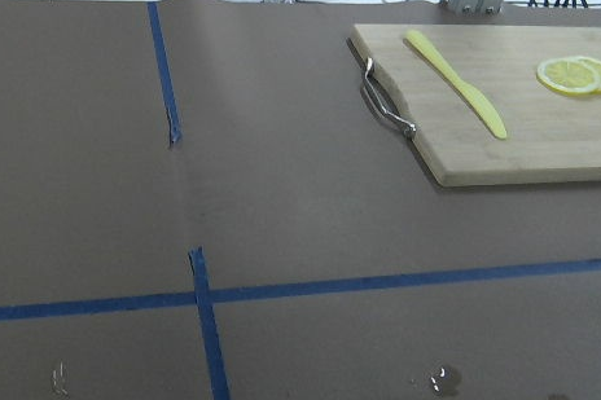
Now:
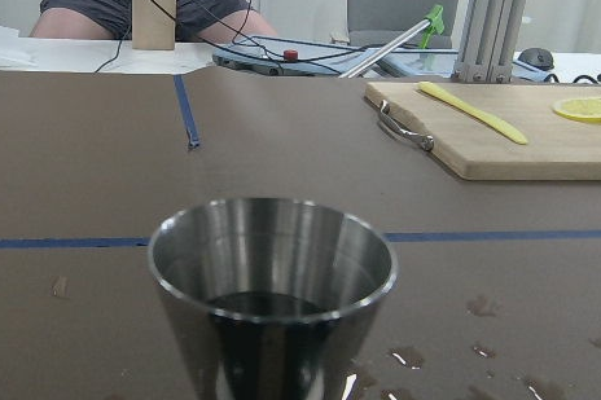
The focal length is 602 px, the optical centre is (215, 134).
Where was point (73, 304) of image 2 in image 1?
out of view
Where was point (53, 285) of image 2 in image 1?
[51, 374]
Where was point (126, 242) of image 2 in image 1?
[116, 305]
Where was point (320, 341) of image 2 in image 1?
out of view
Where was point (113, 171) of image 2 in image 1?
[94, 186]
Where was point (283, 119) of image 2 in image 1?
[265, 86]
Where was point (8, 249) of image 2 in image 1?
[1, 321]
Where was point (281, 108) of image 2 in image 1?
[263, 63]
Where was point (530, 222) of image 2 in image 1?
[497, 252]
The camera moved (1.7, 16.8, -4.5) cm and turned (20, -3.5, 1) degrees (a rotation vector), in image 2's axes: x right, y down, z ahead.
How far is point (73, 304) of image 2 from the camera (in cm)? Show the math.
Match in image 1: out of view, so can't triangulate
Depth by eye ≈ 31.3 cm
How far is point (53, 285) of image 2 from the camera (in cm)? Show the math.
Match in image 1: (51, 374)
Lens distortion: small
Corrected for the turn = (51, 374) rotated by (-20, 3.5, -1) degrees = (63, 667)
Disparity in y = 667 - 285 = 382 px
Pixels from centre = 667 - 134 = 533 px
Depth = (focal length × move down - pixels from centre × move ahead) / disparity = (602 × 16.8 - 533 × (-4.5)) / 382 = (10113.6 - (-2398.5)) / 382 = 12512.1 / 382 = 32.8 cm
